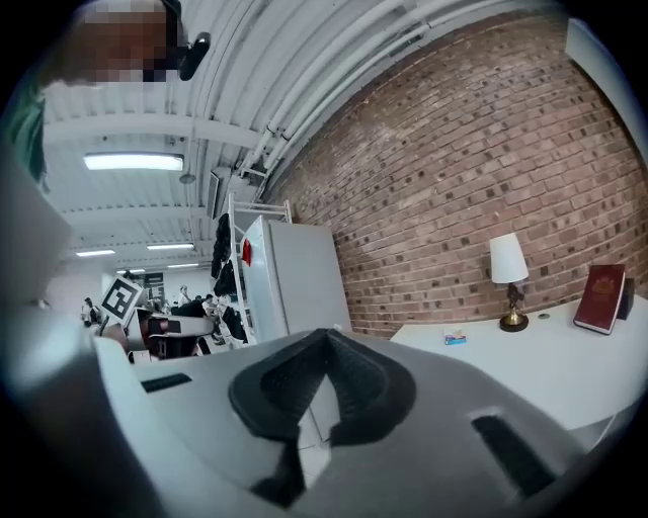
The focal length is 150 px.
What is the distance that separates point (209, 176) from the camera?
1950 millimetres

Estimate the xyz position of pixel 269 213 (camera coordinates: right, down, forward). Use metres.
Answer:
(-0.577, -0.424, 1.514)

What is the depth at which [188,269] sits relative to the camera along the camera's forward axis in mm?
4012

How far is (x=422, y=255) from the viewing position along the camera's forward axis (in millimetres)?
747

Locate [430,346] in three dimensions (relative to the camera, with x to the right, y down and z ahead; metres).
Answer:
(0.446, 0.389, 0.513)

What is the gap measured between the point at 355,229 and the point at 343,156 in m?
0.613

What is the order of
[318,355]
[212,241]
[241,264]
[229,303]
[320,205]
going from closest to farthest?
[318,355]
[241,264]
[320,205]
[229,303]
[212,241]

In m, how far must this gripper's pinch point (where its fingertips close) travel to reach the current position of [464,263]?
0.835

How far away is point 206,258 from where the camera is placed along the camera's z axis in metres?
4.107

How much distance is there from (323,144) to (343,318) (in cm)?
151.7

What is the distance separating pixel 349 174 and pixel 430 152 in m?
0.582

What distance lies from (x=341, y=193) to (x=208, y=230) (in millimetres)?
4086

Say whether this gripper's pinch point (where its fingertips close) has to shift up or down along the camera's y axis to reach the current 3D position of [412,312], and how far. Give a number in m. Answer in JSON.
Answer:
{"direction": "down", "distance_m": 0.284}

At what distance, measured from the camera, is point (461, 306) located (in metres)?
0.597

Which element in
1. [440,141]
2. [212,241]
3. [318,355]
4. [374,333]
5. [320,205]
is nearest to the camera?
[318,355]

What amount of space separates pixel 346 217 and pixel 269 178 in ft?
5.657

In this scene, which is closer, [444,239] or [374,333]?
[444,239]

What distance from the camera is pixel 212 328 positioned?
20.2 cm

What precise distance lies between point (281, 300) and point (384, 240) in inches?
27.40

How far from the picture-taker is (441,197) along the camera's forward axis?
0.647m

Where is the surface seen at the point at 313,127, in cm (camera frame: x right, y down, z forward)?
(-12.5, -133.9, 134.1)

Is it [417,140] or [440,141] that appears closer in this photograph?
[440,141]

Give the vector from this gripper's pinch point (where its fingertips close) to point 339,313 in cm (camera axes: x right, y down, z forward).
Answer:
(10.6, 34.9, 89.9)

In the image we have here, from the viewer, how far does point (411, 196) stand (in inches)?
30.15

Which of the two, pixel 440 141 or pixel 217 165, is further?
pixel 217 165

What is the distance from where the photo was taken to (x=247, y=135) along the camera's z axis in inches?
55.36

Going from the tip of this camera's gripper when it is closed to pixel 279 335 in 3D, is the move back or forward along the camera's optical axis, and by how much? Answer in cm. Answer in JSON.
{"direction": "forward", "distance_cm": 60.6}
